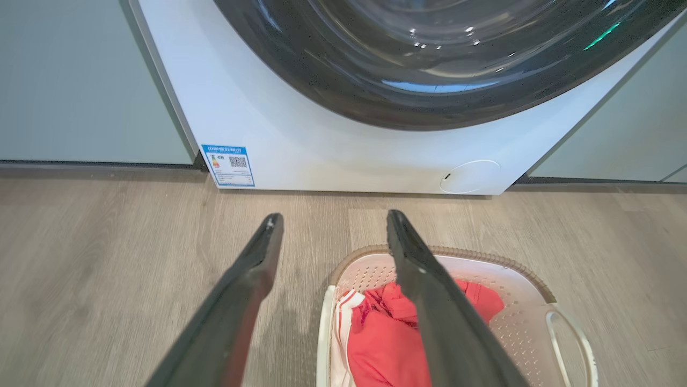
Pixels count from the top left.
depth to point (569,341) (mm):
294
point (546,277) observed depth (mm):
515
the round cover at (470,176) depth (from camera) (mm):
515
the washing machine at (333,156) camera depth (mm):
446
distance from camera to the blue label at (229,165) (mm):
454
